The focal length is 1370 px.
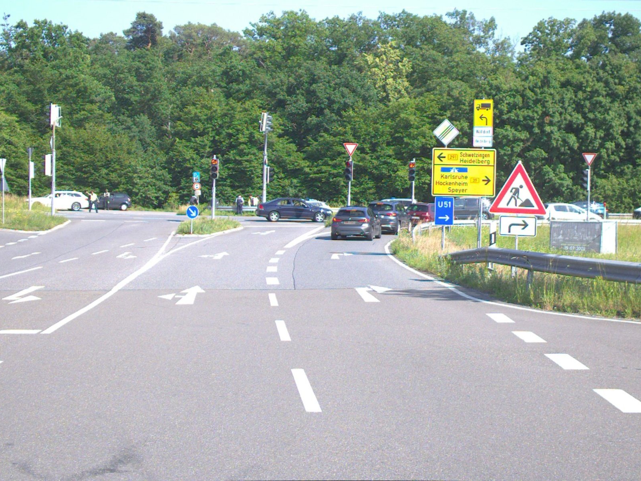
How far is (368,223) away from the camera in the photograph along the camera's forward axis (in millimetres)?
58539

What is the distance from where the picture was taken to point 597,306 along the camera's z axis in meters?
20.6

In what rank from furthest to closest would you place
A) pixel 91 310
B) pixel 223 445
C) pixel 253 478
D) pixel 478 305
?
1. pixel 478 305
2. pixel 91 310
3. pixel 223 445
4. pixel 253 478

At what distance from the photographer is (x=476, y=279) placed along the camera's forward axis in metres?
27.3

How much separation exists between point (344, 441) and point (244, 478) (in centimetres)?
135

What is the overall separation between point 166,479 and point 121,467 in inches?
14.0

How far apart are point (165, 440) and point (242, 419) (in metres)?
1.05

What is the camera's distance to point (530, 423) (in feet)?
32.8

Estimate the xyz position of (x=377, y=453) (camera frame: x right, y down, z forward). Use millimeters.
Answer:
(363, 1340, 8698)

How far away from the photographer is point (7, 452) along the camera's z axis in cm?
860

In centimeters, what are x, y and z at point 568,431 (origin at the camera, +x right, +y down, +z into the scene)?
(174, 133, 962)

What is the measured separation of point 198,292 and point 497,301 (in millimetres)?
5599

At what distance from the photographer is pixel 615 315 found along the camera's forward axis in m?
19.9

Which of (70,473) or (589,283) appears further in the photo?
(589,283)

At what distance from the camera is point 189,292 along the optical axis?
25035 millimetres

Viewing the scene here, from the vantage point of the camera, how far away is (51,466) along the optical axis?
8.19m

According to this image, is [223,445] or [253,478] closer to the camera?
[253,478]

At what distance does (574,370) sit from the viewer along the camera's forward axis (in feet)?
43.7

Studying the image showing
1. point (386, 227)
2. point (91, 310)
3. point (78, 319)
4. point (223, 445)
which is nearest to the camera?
point (223, 445)

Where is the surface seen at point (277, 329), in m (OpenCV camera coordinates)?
(-0.56, 1.14, 17.78)

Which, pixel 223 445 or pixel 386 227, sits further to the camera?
pixel 386 227

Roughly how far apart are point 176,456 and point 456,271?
71.4 ft

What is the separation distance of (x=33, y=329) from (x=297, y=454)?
378 inches
